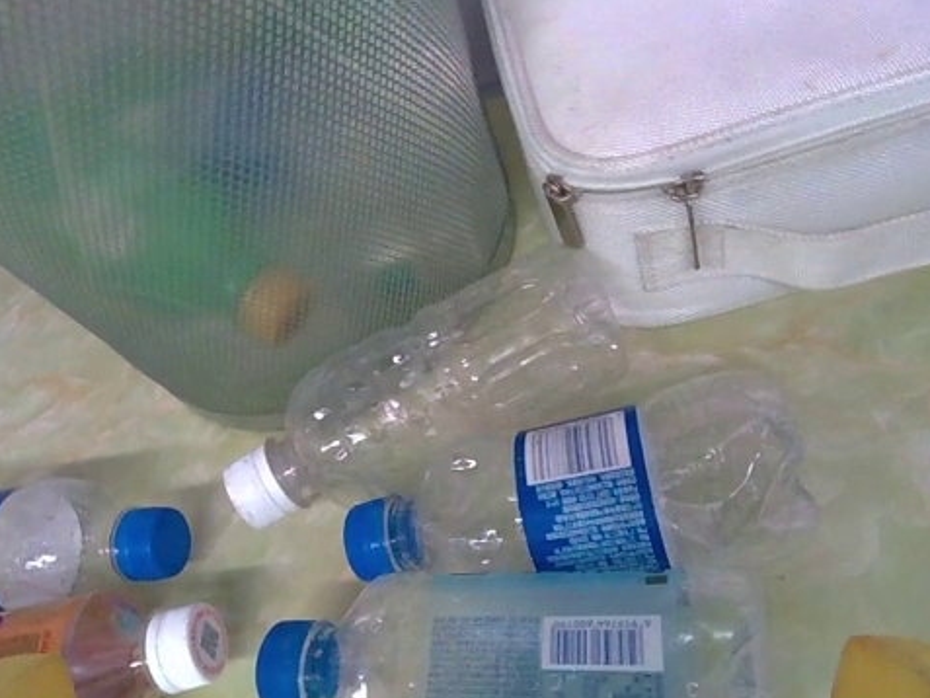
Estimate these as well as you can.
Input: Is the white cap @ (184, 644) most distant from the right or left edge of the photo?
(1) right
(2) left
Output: 1
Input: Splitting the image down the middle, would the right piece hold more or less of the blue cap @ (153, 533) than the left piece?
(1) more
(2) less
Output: 2
